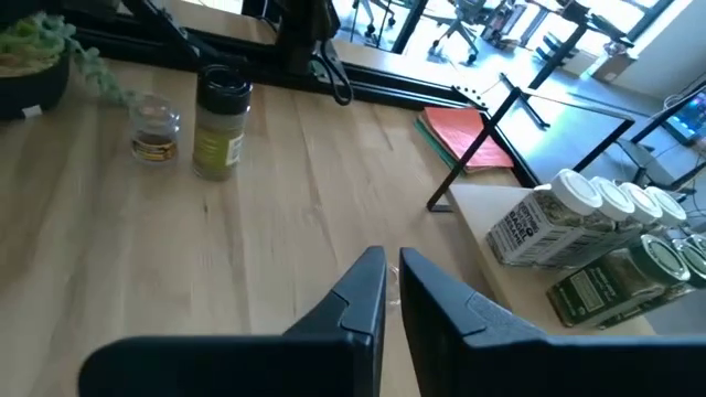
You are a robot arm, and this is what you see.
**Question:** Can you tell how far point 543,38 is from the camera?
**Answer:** 3642mm

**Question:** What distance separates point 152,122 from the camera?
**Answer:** 316mm

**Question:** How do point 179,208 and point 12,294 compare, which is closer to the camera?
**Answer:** point 12,294

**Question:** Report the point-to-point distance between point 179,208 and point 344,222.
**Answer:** 163mm

